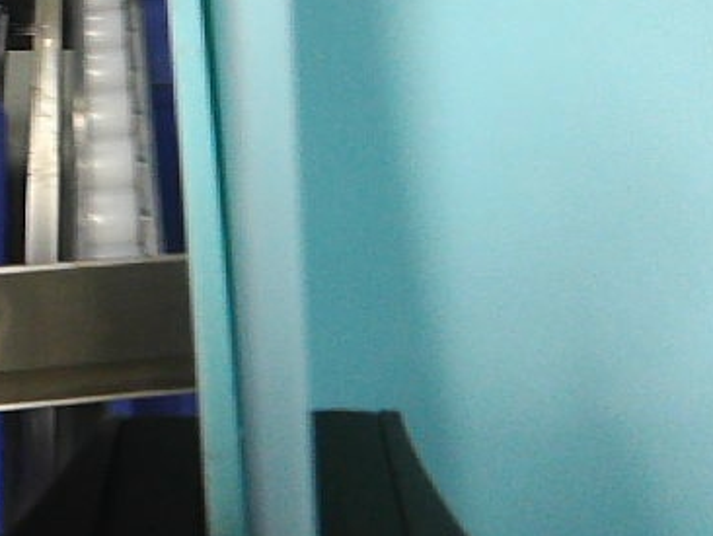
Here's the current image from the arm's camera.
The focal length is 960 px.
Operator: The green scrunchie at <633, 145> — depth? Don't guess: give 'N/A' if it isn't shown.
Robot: N/A
